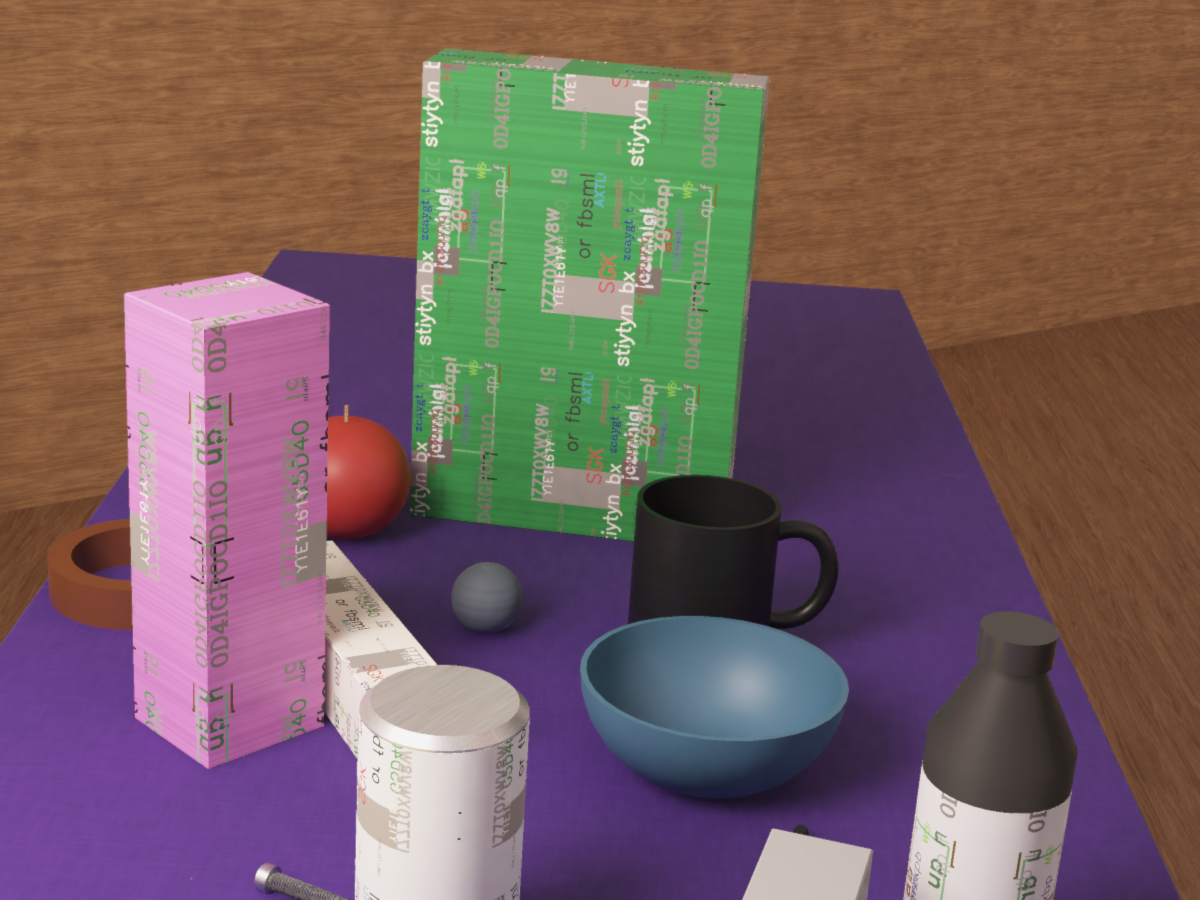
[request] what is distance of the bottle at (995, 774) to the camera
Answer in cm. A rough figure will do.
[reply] 73
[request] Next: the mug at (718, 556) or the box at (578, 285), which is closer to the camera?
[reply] mug
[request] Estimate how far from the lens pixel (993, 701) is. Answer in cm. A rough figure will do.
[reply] 74
